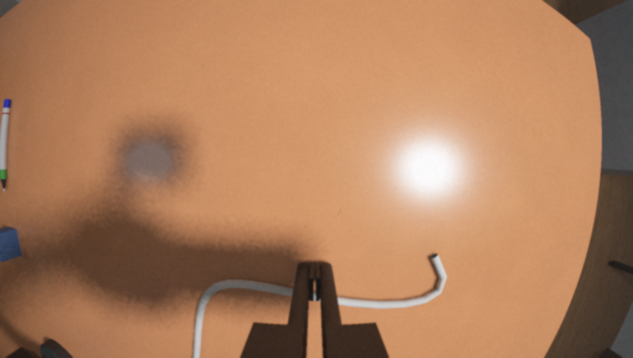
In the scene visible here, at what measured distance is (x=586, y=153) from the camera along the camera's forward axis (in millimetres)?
149

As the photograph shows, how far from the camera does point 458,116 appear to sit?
0.471 feet

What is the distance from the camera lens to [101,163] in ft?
0.457

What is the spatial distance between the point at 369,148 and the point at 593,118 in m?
0.262

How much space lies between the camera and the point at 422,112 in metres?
0.143

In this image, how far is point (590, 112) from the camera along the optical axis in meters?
0.146

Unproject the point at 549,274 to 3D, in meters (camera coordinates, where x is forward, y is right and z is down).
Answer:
(0.155, 0.217, 0.089)

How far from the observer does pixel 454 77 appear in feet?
0.465

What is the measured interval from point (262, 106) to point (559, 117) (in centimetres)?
24.3

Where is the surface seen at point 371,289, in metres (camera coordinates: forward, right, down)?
(0.149, 0.035, 0.070)

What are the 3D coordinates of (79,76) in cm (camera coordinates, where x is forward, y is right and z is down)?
(13.4, -19.7, -8.5)

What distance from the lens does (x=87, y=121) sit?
137 millimetres

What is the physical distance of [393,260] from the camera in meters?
0.148

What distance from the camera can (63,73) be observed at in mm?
132
